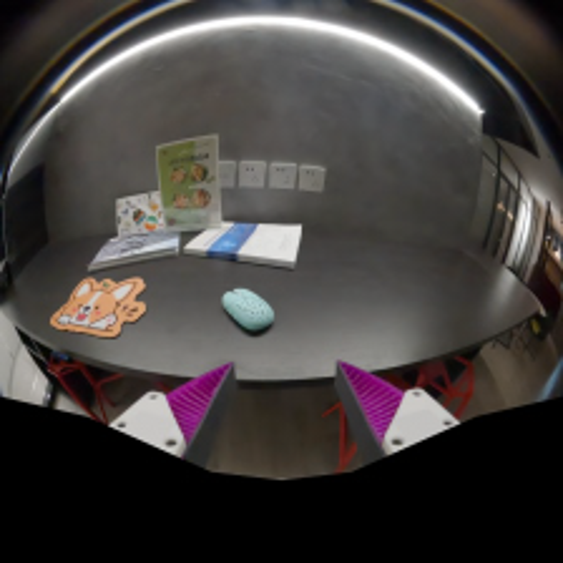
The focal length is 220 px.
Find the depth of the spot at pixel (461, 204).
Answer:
Approx. 749 millimetres.
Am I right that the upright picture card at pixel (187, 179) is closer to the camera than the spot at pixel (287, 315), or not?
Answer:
Nope.
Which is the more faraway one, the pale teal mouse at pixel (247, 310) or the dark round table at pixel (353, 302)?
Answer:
The dark round table.
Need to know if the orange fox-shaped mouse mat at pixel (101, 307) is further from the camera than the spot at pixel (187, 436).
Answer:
Yep.
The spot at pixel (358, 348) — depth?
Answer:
Approx. 321 millimetres.
